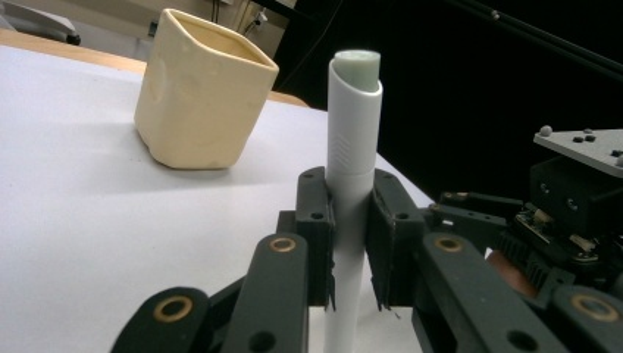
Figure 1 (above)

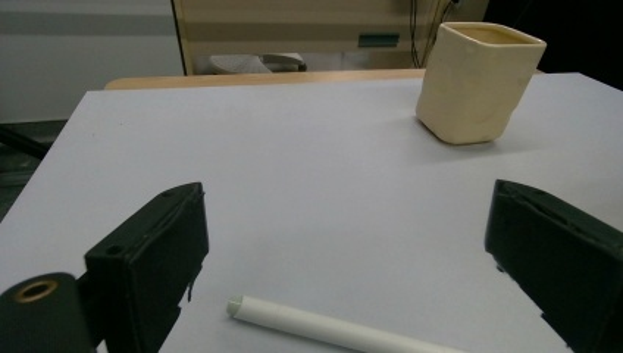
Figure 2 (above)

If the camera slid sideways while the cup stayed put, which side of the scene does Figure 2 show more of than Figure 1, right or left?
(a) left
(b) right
a
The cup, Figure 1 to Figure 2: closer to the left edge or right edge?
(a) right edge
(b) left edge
a
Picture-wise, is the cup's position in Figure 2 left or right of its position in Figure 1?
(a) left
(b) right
b
